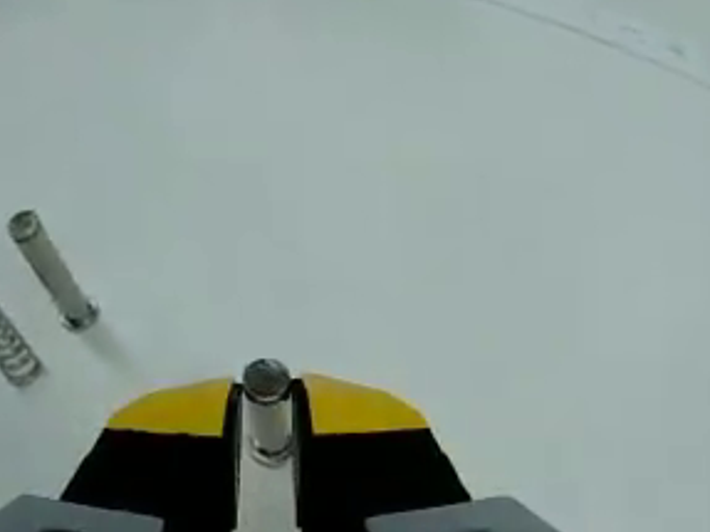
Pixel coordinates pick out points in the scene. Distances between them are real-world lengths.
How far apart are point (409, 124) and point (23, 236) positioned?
0.199m

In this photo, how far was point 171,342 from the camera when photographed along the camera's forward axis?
0.616 ft

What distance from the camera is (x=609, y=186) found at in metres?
0.249

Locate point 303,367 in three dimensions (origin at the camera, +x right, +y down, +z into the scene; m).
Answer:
(-0.017, 0.037, 0.186)

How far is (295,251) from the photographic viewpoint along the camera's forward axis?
21.8 cm

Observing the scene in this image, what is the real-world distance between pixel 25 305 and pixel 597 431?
0.755ft

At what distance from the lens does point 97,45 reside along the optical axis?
0.320 meters

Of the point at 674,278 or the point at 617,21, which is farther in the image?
the point at 617,21

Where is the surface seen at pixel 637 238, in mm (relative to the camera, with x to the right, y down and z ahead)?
(137, -6, 229)

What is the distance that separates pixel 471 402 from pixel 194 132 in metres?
0.193

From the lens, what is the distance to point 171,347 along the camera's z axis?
18.6cm

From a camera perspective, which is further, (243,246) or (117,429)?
(243,246)

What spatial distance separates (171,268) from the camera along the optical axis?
0.209 m

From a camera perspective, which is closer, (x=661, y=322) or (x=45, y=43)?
(x=661, y=322)

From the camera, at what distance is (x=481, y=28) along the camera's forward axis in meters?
0.346

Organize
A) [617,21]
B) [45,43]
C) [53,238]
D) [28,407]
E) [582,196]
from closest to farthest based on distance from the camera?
[28,407]
[53,238]
[582,196]
[45,43]
[617,21]

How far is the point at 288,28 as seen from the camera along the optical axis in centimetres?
33.6

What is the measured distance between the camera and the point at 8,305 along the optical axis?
18.8 cm

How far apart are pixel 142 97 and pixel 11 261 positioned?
0.434 feet

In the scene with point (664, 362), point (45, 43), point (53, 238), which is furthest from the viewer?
point (45, 43)

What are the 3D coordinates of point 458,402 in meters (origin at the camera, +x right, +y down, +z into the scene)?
(0.038, 0.049, 0.180)

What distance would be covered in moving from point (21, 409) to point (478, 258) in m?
0.191

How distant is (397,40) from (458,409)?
0.819 ft
